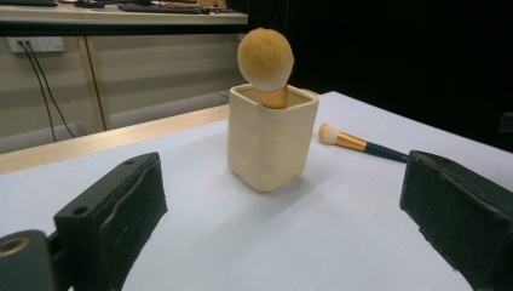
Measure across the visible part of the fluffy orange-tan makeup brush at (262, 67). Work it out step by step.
True size ≈ 4.5 cm
Edge pixels: (239, 63), (291, 72)
Size in the image = √((291 - 239)² + (72 - 63)²) = 53 px
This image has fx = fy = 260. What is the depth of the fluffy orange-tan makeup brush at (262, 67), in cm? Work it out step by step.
Depth = focal length · true size / size in the image = 260 · 4.5 / 53 = 22.1 cm
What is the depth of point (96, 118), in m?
1.345
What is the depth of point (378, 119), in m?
0.547
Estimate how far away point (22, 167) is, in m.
0.337
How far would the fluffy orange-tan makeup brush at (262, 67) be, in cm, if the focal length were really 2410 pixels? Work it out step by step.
Depth = focal length · true size / size in the image = 2410 · 4.5 / 53 = 204.6 cm
